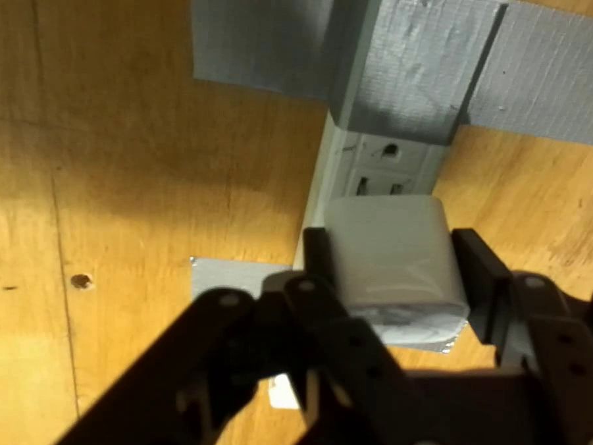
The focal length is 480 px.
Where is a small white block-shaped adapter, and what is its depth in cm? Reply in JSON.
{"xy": [399, 280], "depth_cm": 15.0}
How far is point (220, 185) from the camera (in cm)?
20.8
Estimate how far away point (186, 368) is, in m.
0.092
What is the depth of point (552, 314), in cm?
10.6
